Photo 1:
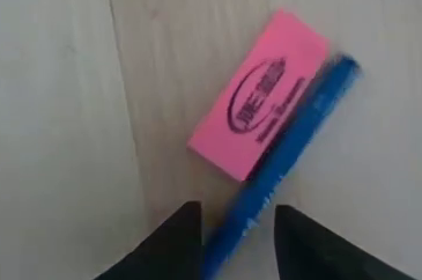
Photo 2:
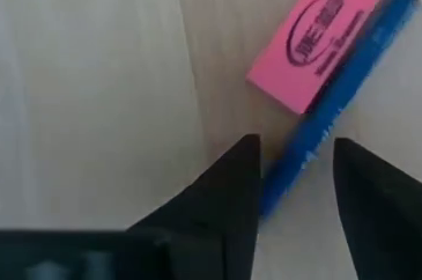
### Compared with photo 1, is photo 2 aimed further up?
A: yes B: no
B: no

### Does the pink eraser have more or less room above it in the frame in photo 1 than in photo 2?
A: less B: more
B: more

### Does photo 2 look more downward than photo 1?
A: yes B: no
A: yes

